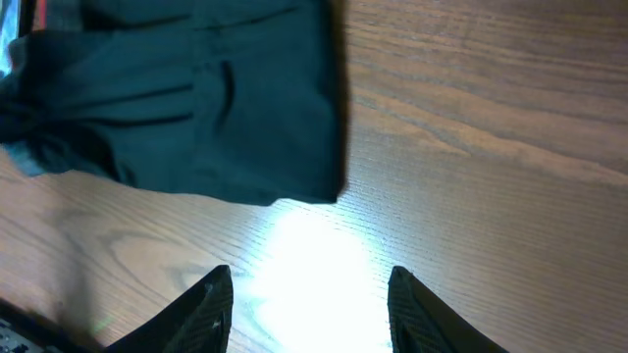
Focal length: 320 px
the black fabric at <175, 99> from fingertips, gripper axes: Left 14 cm, up 1 cm, forward 26 cm
